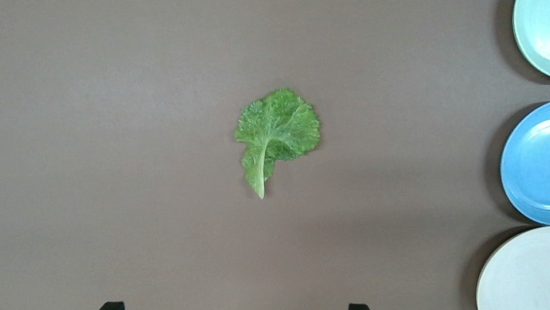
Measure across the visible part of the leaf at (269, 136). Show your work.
Actual size ≈ 14.1 cm
Edge pixels: (241, 164), (305, 102)
Size in the image = √((305 - 241)² + (164 - 102)²) = 89 px
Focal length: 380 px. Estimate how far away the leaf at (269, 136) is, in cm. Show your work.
Depth = focal length · actual size / size in the image = 380 · 14.1 / 89 = 60.2 cm
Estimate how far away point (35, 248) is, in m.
0.653
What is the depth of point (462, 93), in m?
0.587
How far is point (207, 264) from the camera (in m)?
0.647
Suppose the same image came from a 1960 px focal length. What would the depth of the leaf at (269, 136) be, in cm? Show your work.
Depth = focal length · actual size / size in the image = 1960 · 14.1 / 89 = 310.5 cm
